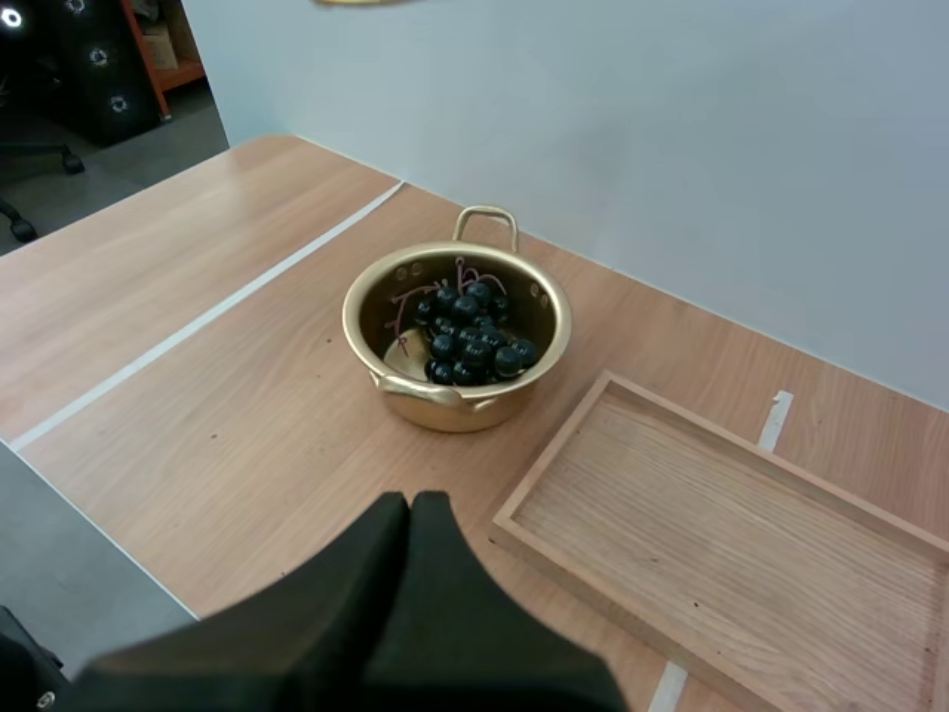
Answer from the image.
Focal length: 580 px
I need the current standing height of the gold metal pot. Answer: 0.093 meters.
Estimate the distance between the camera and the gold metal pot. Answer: 0.452 meters.
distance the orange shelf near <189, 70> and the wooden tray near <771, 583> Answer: 2.598 meters.
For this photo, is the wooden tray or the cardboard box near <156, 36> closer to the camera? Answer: The wooden tray.
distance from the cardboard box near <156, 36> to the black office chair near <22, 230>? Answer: 0.928 meters.
